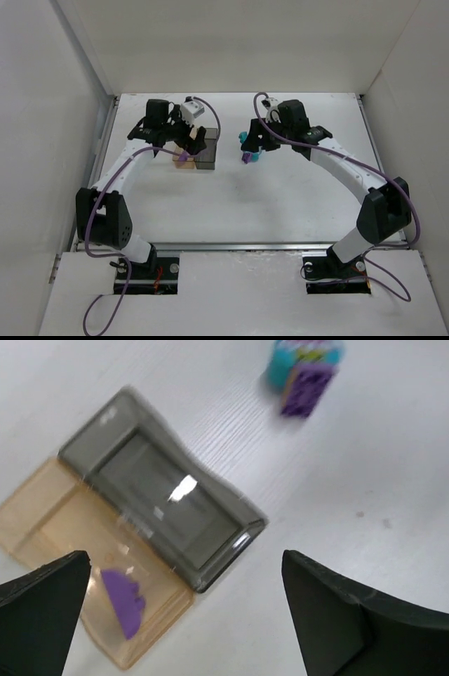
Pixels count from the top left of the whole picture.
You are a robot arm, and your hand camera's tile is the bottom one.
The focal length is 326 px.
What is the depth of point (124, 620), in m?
0.273
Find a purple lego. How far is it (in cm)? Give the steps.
Pixel: (123, 601)
Edges: (115, 570), (138, 628)
Span in pixels = √((138 − 115)² + (628 − 570)²) = 62 px
Physical span ≈ 5.3 cm
Distance = focal length × physical span ÷ span in pixels = 326 × 5.3 ÷ 62 = 27.9 cm
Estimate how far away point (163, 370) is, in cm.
32.7
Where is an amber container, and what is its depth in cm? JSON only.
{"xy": [36, 518], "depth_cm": 30.2}
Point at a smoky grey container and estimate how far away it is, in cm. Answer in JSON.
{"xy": [160, 484], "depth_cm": 31.8}
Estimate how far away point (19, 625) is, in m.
0.094
